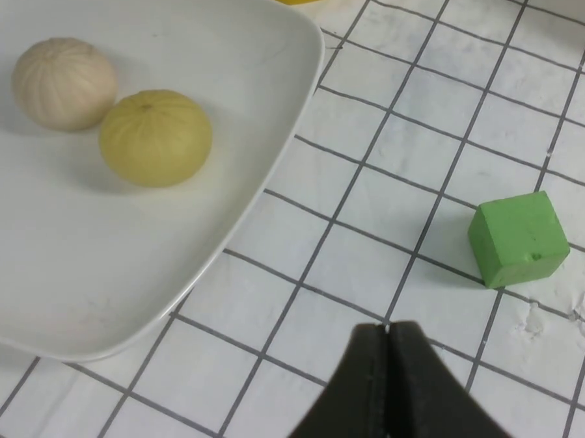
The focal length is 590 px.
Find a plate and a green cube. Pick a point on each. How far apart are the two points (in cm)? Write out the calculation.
Plate: pixel (71, 251), depth ≈ 31.1 cm
Green cube: pixel (517, 235), depth ≈ 28.5 cm
Gap in the image plane ≈ 22.7 cm
Depth gap = 31.1 - 28.5 = 2.6 cm
Distance = √(gap in the image plane² + depth gap²) = √(22.7² + 2.6²) = 22.8 cm
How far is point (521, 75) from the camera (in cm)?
38.0
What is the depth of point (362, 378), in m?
0.09
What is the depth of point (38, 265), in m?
0.31
